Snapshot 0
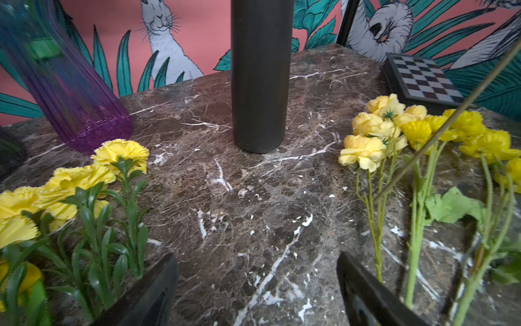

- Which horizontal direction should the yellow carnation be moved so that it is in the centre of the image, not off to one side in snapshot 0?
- Left.
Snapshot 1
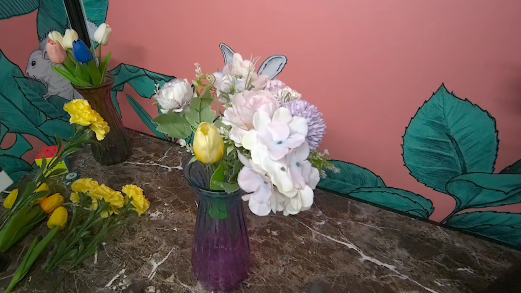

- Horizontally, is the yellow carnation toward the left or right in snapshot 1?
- Left.
